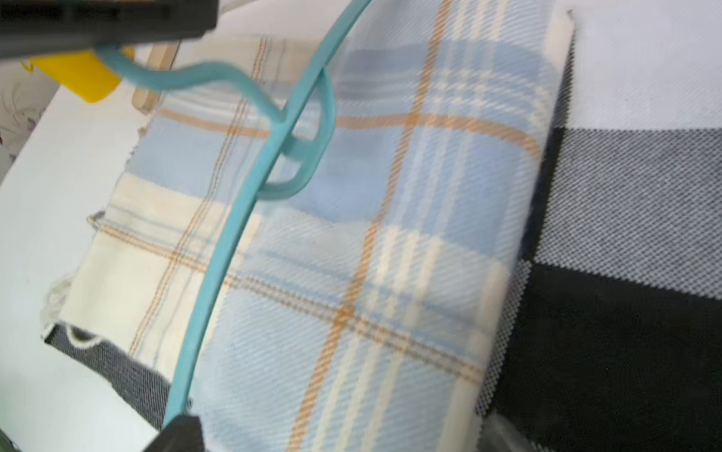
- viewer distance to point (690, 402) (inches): 6.6
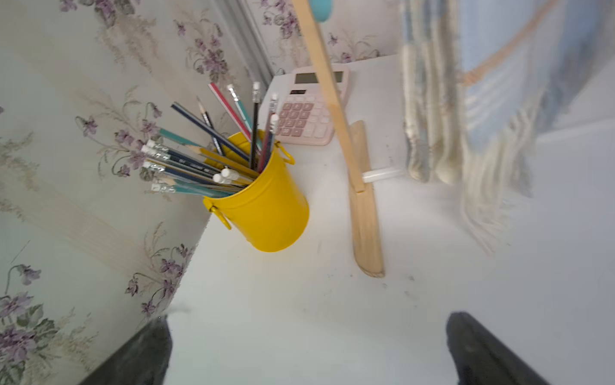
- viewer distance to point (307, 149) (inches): 17.8
